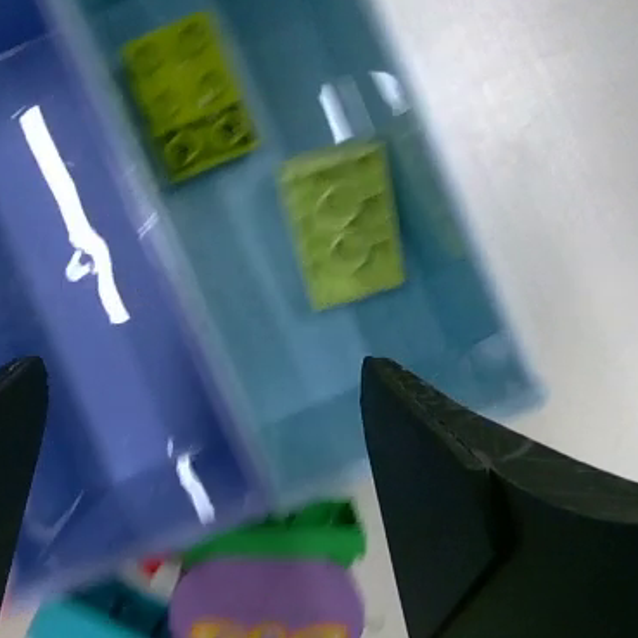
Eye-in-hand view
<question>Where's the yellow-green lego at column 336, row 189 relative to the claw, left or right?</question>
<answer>Right.</answer>
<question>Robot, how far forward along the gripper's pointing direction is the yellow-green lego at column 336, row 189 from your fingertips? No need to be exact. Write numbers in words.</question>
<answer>Eight centimetres.</answer>
